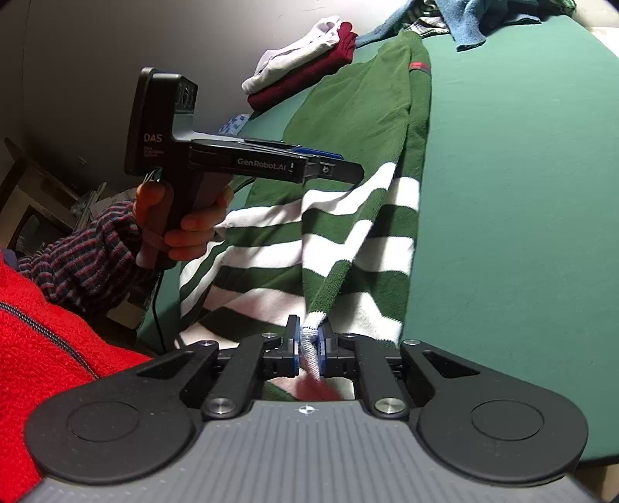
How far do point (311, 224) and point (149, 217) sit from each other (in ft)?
0.466

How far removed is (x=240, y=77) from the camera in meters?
0.768

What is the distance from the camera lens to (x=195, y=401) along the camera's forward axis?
68 millimetres

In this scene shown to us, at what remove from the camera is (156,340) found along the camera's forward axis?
0.359m

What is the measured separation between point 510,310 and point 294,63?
59.1 cm

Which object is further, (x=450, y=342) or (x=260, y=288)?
(x=260, y=288)

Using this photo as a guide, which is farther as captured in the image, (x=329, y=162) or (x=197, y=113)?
(x=197, y=113)

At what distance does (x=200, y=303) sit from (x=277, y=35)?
0.723m

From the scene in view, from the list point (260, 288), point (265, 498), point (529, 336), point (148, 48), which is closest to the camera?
point (265, 498)

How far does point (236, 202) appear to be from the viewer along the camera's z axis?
0.422m

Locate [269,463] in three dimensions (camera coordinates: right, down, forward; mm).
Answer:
(-7, 39, 42)

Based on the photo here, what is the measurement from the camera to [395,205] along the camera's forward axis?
20.8cm

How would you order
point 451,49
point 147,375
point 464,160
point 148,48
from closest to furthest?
1. point 147,375
2. point 464,160
3. point 451,49
4. point 148,48

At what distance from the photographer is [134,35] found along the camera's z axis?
62.4 cm

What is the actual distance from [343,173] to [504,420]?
0.207m

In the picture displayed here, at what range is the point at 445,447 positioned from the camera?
0.042m

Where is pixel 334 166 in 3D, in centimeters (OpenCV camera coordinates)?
(2.0, -6.8, 22.0)

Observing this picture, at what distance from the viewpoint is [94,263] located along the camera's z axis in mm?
269

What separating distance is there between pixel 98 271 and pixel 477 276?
36.9 centimetres

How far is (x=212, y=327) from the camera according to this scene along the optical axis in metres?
0.266

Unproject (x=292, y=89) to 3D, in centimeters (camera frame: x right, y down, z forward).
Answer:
(-3.6, -35.9, 55.9)

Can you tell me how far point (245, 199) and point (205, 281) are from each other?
0.135m

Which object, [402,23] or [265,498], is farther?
[402,23]
